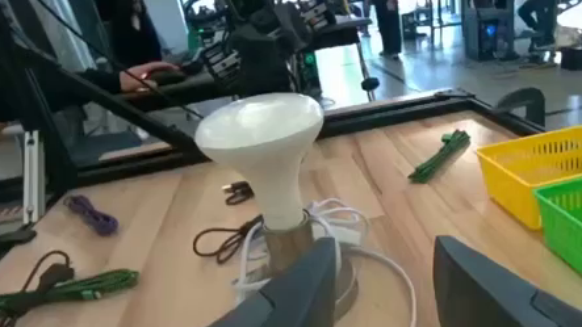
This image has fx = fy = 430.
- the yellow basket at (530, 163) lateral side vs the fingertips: right
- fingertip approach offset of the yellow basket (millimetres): 375
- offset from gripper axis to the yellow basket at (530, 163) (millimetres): right by 201; down by 99
